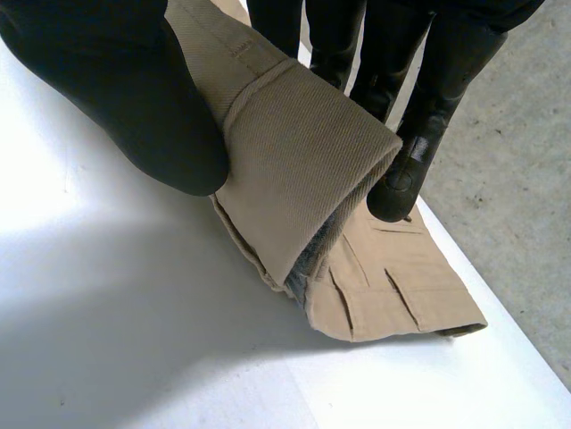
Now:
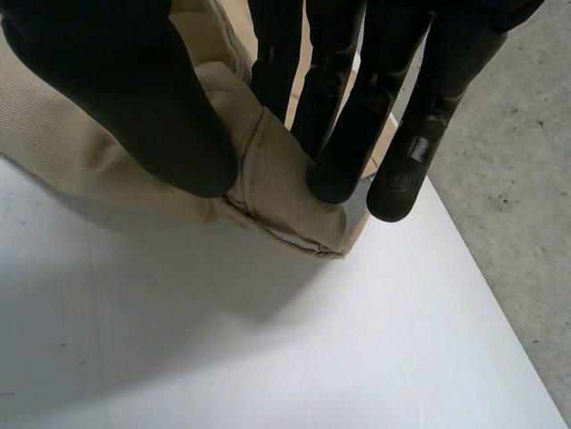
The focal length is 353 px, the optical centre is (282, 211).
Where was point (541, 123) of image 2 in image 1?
[499, 132]
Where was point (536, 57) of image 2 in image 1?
[487, 76]
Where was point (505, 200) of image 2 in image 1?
[480, 199]
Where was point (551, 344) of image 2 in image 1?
[534, 312]
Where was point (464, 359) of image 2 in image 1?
[480, 348]
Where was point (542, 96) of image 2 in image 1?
[496, 108]
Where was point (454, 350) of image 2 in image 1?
[473, 343]
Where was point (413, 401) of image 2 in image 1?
[464, 397]
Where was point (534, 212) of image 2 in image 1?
[505, 206]
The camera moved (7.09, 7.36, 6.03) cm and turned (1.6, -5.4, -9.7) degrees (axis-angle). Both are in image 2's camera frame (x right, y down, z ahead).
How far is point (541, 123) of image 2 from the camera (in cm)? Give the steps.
Same point in image 1: (499, 132)
Lens distortion: small
Corrected for the turn = (499, 132) rotated by (-1.6, 5.4, 9.7) degrees = (557, 180)
Parallax in y = 180 − 123 = 57 px
Pixels from centre = 180 − 211 = -31 px
Depth = (focal length × move down − pixels from centre × move ahead) / parallax = (353 × 7.36 − (-31) × 6.03) / 57 = (2598.08 − (-186.93)) / 57 = 2785.01 / 57 = 48.9 cm
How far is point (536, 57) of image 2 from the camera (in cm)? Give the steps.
Same point in image 1: (487, 76)
Lens distortion: small
Corrected for the turn = (487, 76) rotated by (-1.6, 5.4, 9.7) degrees = (553, 120)
Parallax in y = 120 − 57 = 63 px
Pixels from centre = 120 − 211 = -91 px
Depth = (focal length × move down − pixels from centre × move ahead) / parallax = (353 × 7.36 − (-91) × 6.03) / 63 = (2598.08 − (-548.73)) / 63 = 3146.81 / 63 = 49.9 cm
